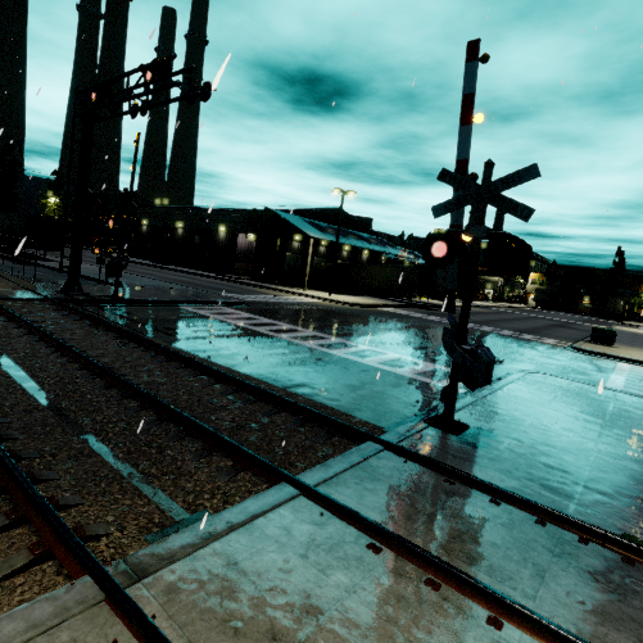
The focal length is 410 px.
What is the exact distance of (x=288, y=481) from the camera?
17.5 ft

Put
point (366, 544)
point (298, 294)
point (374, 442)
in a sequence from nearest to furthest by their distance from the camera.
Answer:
1. point (366, 544)
2. point (374, 442)
3. point (298, 294)

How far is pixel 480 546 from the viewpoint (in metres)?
4.74

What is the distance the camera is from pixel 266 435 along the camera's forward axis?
6976mm

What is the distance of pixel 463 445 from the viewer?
747cm

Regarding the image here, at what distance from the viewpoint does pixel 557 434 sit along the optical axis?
8814 mm

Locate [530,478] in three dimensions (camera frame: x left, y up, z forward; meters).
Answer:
(-3.22, -2.39, 6.60)

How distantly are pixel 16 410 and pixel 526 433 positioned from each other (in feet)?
30.8

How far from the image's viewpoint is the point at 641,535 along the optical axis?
5.44 metres

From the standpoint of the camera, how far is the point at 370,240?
54.4 m

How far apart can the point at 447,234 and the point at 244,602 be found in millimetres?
6689

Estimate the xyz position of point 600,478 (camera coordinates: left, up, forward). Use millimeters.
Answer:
(-4512, -2513, 6979)

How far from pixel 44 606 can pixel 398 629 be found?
2.73 meters

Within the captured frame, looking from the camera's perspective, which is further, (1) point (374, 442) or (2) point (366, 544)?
(1) point (374, 442)

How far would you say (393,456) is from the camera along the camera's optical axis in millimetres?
6642

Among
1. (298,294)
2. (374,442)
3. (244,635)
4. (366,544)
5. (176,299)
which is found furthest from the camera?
(298,294)

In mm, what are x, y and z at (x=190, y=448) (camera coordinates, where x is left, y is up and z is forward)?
(1940, -1852, 6158)

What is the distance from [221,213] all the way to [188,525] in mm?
47695

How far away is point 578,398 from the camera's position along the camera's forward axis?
40.0ft

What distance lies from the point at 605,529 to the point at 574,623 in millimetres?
1721

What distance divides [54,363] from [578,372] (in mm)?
19057

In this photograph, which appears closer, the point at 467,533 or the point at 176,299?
the point at 467,533
